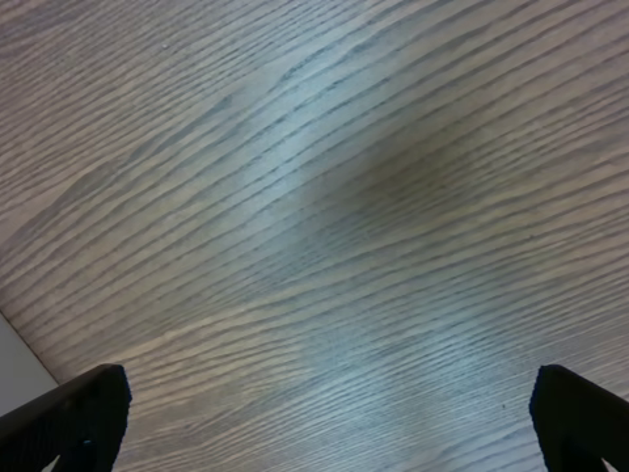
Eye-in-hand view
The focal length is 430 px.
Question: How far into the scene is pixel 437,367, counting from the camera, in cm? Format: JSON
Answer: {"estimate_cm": 29.0}

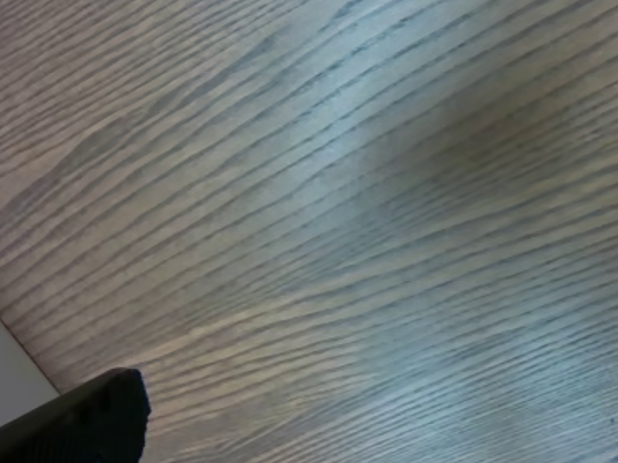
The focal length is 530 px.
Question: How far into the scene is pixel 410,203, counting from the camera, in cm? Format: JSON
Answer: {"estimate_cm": 26.5}

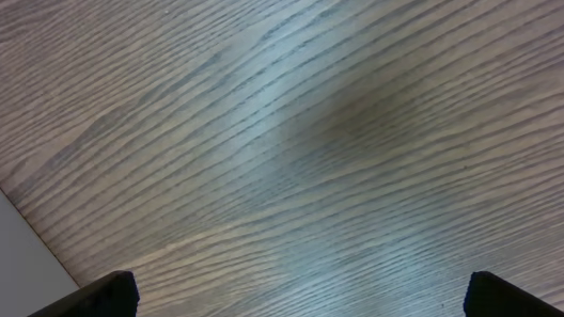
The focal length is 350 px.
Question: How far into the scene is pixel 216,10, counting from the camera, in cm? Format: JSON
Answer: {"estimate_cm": 24.9}

